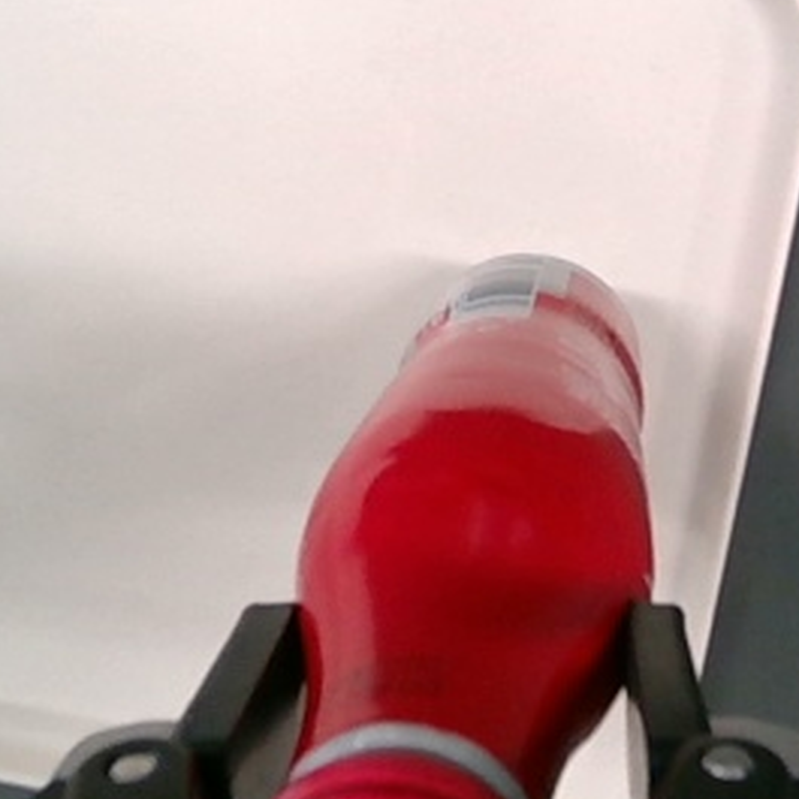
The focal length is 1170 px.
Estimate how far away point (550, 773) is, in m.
0.122
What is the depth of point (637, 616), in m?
0.143
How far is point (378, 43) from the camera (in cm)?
31.4
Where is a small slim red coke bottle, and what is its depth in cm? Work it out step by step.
Position in the image: (477, 559)
Endpoints: (302, 604), (615, 670)
Size in the image = sqrt((615 - 302)^2 + (670 - 604)^2) = 320 px
Physical size ≈ 3.8 cm
Distance = focal length * physical size / size in the image = 1170 * 3.8 / 320 = 13.9 cm
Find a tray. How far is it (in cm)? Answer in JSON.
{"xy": [19, 176], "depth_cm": 32.3}
